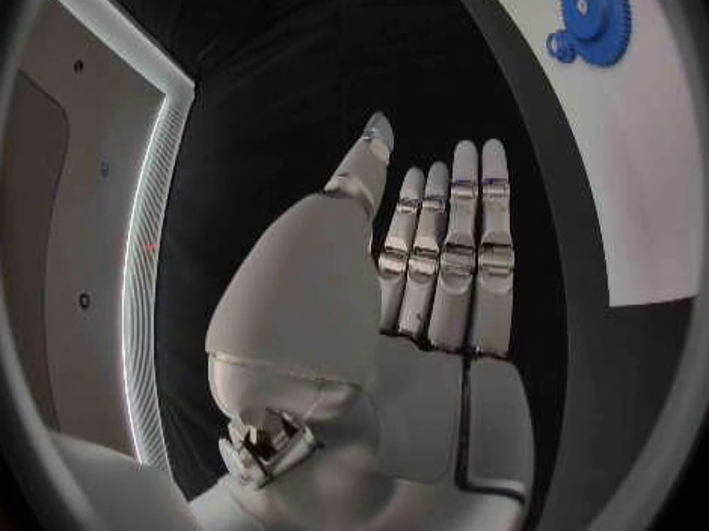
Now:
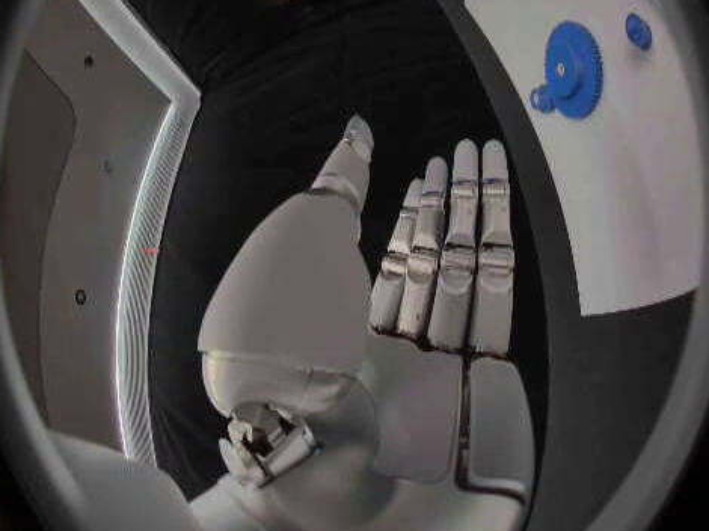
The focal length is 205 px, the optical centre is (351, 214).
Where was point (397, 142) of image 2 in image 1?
[397, 116]
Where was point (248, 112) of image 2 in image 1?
[243, 97]
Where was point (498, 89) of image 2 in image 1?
[506, 47]
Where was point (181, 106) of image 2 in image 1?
[175, 98]
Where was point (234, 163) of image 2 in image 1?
[231, 150]
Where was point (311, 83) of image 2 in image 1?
[306, 62]
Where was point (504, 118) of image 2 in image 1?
[515, 81]
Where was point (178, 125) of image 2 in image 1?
[173, 118]
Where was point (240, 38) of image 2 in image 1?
[232, 23]
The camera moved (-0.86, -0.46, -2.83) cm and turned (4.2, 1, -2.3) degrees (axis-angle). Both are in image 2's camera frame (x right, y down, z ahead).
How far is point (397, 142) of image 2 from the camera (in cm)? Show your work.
Match in image 1: (397, 116)
Lens distortion: too large to triangulate
Estimated depth ≈ 70.7 cm
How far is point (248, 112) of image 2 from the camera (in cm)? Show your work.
Match in image 1: (243, 97)
Lens distortion: too large to triangulate
Estimated depth ≈ 104.5 cm
